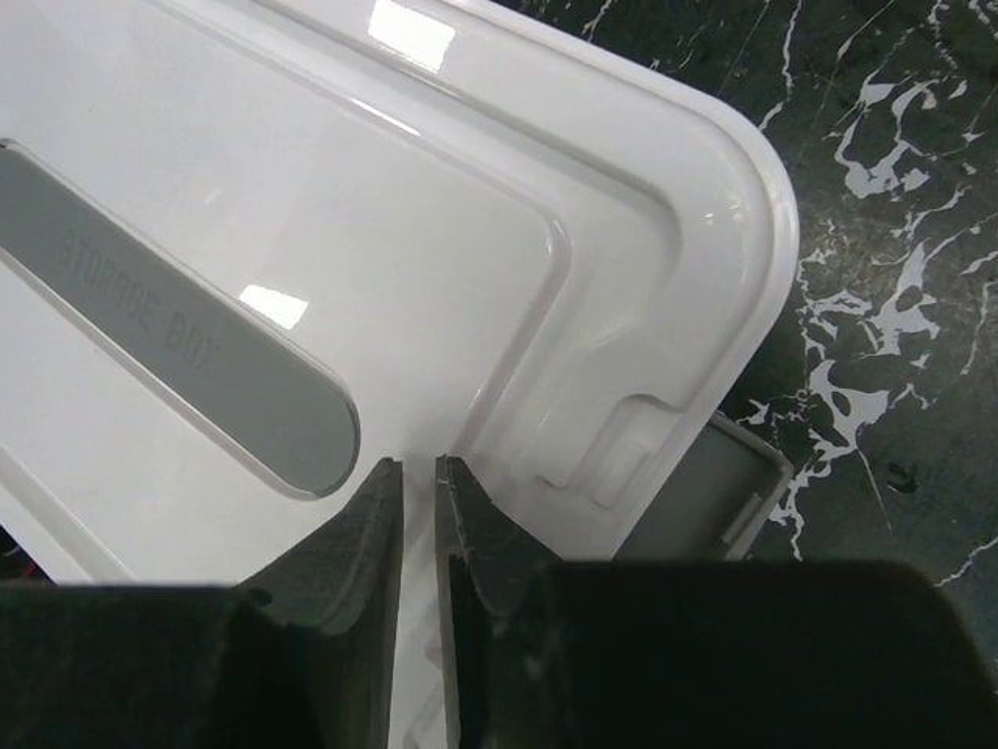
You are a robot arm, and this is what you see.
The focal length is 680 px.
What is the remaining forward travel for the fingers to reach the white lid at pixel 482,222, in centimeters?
3.7

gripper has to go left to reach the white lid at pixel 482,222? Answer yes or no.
no

